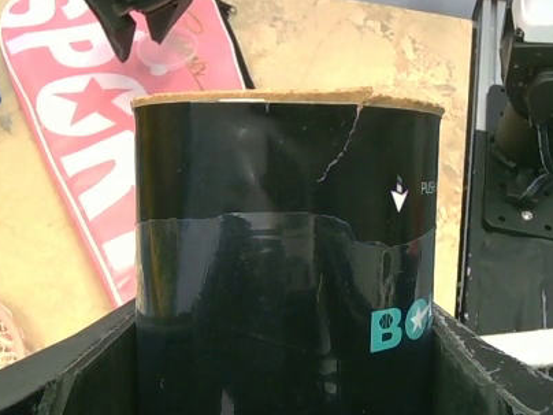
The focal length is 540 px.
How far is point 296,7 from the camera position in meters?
0.68

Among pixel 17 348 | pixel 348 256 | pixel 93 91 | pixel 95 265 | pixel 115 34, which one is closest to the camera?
pixel 348 256

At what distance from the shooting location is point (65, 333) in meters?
0.40

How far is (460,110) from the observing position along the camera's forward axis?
1.842ft

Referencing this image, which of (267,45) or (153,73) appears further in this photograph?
(267,45)

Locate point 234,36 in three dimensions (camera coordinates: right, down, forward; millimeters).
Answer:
(-48, -202, 639)

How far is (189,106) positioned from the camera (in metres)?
0.09

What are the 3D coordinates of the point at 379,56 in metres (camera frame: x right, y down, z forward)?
(0.121, -0.176, 0.619)

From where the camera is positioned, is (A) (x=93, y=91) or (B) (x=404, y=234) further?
(A) (x=93, y=91)

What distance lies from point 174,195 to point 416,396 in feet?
0.20

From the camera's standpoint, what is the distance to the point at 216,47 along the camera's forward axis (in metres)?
0.59

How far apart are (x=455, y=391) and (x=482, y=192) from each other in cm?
41.7

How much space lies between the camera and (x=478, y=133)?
0.53 meters

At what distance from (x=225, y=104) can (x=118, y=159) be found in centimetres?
41.9

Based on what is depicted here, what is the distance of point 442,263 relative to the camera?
0.44m

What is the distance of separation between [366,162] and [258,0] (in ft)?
2.14

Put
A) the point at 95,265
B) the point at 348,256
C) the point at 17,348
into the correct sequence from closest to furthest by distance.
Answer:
the point at 348,256
the point at 17,348
the point at 95,265

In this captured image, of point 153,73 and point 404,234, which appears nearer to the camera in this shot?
point 404,234

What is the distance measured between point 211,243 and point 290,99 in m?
0.03

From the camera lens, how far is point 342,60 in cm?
61.3

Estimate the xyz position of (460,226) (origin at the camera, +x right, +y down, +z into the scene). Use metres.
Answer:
(0.165, 0.017, 0.467)

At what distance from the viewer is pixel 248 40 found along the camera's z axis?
63.4 centimetres

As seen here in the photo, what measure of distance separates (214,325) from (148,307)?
0.063 feet
